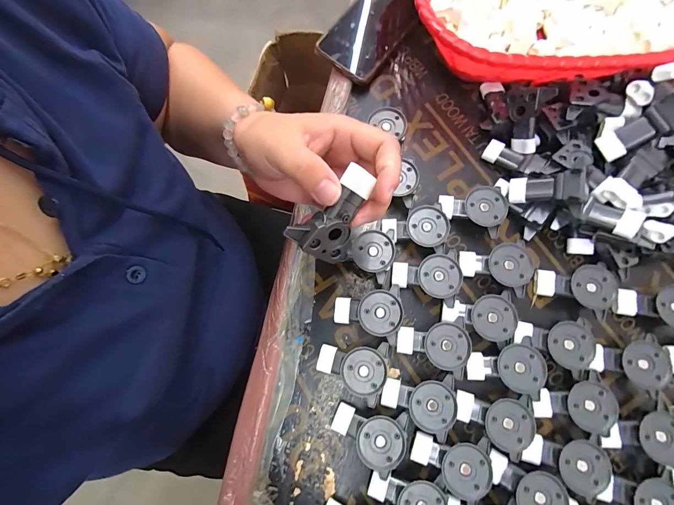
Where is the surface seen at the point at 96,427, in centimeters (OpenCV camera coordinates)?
(-14.3, 10.4, 19.1)

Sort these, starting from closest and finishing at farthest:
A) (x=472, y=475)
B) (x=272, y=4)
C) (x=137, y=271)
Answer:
(x=137, y=271)
(x=472, y=475)
(x=272, y=4)

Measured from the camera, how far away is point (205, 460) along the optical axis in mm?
457

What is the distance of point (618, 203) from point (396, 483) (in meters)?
0.335

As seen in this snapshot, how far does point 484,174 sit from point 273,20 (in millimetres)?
1491

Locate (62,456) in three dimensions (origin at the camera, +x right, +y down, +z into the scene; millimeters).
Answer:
(-147, 110, 172)

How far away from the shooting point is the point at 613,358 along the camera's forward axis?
1.028 feet

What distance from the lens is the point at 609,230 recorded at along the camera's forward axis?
12.17 inches

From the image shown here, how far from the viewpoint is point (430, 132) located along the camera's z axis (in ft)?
1.257

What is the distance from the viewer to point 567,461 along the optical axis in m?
0.285

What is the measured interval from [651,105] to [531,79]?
0.113 meters

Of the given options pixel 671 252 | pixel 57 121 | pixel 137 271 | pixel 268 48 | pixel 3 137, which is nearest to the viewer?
pixel 3 137

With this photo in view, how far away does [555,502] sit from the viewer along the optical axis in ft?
0.910

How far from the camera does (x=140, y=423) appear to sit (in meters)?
0.229

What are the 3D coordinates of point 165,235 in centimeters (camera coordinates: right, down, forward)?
(-12.9, -1.3, 24.1)

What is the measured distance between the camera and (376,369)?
0.302 meters

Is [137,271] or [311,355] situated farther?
[311,355]

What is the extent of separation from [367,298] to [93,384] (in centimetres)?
21.7

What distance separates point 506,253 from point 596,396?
0.151 meters

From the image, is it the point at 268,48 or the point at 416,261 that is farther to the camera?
the point at 268,48

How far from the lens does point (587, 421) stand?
0.292 metres

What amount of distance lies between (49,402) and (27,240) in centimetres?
8.8
